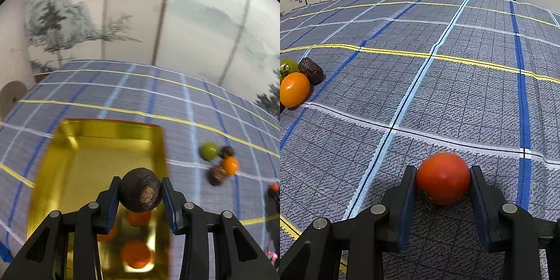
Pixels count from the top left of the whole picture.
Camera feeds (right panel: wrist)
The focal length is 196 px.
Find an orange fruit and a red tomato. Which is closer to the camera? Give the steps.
Orange fruit: at (293, 90), depth ≈ 15.7 cm
Red tomato: at (443, 177), depth ≈ 9.9 cm
Comparison: 9.9 < 15.7
Answer: red tomato
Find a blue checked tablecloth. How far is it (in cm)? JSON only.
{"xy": [474, 84], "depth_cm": 18.7}
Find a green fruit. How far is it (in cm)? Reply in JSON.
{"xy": [285, 69], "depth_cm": 17.8}
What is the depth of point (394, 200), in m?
0.084
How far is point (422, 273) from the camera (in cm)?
8.7
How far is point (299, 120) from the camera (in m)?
0.159
